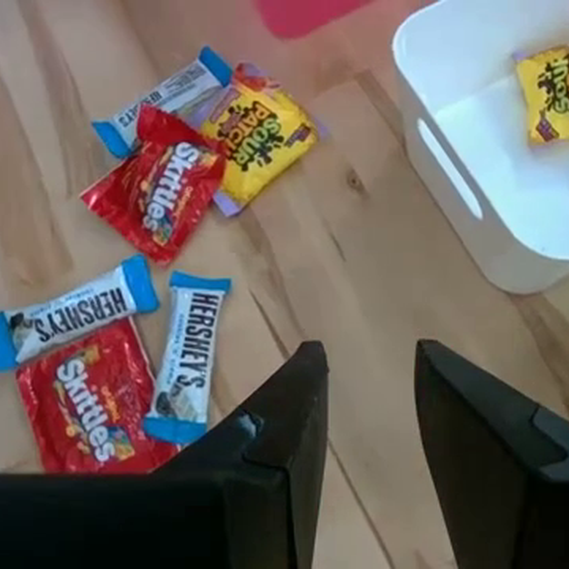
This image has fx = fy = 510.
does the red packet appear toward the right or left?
Left
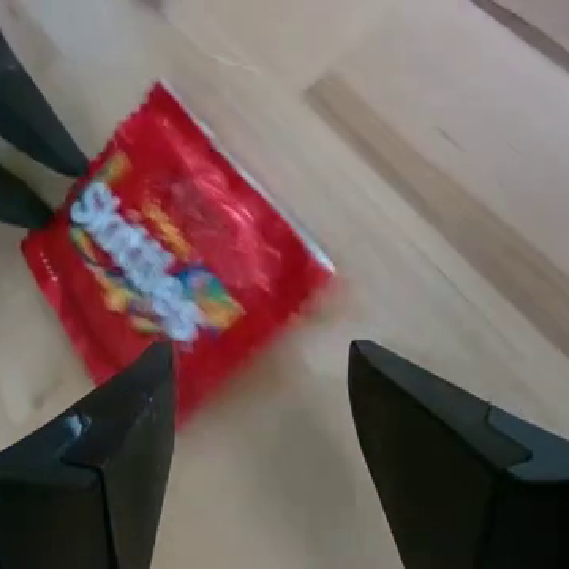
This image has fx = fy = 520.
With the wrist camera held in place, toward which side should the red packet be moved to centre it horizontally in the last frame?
Right
